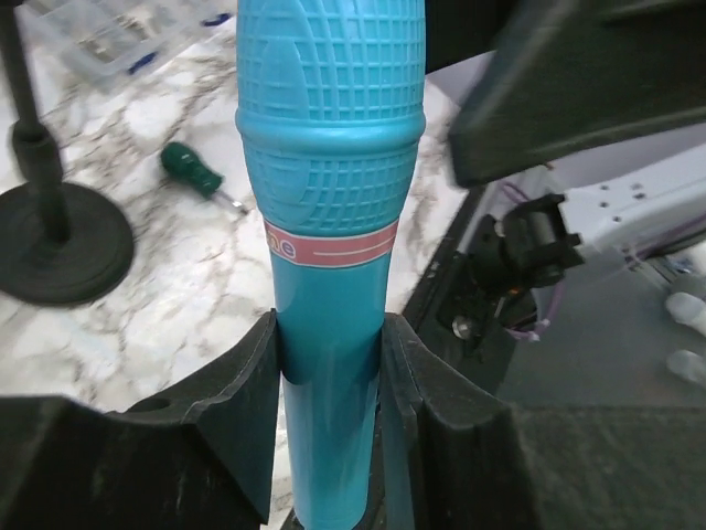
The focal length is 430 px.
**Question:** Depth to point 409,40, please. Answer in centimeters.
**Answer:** About 8.7 centimeters.

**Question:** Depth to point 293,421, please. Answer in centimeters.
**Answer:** About 14.7 centimeters.

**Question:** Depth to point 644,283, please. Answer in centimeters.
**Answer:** About 74.6 centimeters.

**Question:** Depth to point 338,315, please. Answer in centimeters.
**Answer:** About 11.7 centimeters.

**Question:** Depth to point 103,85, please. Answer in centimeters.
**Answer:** About 42.2 centimeters.

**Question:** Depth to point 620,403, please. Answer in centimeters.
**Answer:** About 59.5 centimeters.

